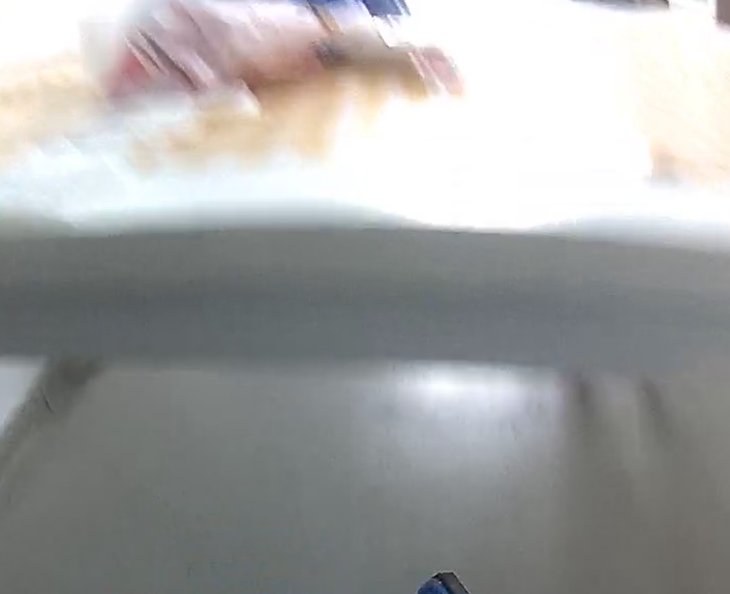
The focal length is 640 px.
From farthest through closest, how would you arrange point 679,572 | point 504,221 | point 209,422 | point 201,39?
1. point 209,422
2. point 679,572
3. point 201,39
4. point 504,221

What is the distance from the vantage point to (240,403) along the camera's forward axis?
3.980ft

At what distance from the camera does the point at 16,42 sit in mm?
1104

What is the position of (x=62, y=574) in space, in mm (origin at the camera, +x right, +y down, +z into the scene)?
(-457, 427, 831)

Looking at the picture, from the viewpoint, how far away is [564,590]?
84.5cm

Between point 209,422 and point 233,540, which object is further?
point 209,422

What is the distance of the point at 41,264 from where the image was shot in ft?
0.588

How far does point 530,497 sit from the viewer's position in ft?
3.307

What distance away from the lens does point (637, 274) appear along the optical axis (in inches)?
6.72

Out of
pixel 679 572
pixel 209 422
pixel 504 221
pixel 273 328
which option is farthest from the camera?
pixel 209 422

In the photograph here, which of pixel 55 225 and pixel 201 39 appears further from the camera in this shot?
pixel 201 39

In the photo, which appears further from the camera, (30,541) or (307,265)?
(30,541)

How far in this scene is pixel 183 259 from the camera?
17.7 cm

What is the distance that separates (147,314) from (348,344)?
2.47 inches

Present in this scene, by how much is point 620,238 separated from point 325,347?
0.094 m

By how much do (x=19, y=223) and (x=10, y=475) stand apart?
1063mm

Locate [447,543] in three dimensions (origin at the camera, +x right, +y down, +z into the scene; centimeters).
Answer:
(14.0, 36.7, 92.4)

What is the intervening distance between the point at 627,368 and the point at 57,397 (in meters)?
1.278

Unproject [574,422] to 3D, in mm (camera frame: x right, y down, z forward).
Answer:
(414, 220, 1171)

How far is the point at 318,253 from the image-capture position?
17.5 centimetres

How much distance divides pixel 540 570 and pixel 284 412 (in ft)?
1.843

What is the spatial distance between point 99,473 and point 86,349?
37.64 inches

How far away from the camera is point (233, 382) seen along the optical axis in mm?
1265
